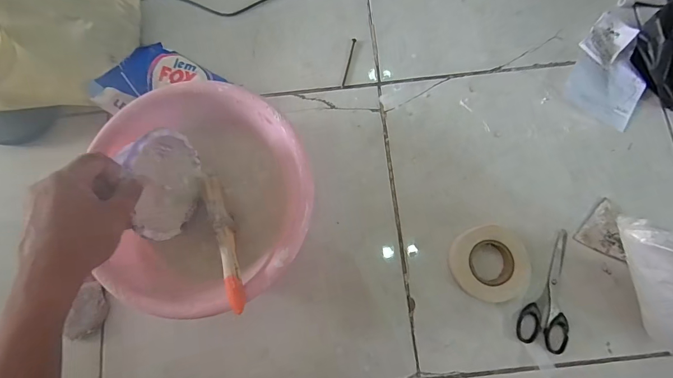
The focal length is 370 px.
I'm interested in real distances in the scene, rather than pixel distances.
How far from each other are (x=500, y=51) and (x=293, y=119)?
0.32 metres

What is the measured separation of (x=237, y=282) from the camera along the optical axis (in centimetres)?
40.0

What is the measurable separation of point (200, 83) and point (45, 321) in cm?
28.9

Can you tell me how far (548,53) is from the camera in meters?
0.54

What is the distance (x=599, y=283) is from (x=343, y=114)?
1.353ft

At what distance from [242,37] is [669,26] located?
0.58m

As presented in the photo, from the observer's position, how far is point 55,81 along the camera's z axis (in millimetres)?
456

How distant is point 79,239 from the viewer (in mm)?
298

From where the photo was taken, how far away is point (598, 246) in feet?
1.64

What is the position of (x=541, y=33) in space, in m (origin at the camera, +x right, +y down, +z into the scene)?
(0.309, -0.236, 0.541)

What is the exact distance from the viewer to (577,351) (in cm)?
47.7

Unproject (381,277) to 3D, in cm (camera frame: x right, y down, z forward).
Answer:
(6.0, 11.7, 49.7)

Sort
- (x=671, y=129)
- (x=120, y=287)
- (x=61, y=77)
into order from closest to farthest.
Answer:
1. (x=120, y=287)
2. (x=61, y=77)
3. (x=671, y=129)

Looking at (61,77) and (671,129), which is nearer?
(61,77)

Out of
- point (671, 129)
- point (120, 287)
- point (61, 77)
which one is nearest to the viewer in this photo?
point (120, 287)

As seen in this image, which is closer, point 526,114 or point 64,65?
point 64,65

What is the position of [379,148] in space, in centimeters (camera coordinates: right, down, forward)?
(6.1, -6.0, 52.2)

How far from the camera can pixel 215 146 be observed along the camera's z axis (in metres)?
0.50

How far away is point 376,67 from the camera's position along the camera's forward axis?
540mm

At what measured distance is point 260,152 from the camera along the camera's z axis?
49.9 centimetres

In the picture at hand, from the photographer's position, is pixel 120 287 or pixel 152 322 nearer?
pixel 120 287

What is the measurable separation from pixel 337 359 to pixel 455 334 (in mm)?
156

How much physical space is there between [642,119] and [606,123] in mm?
55
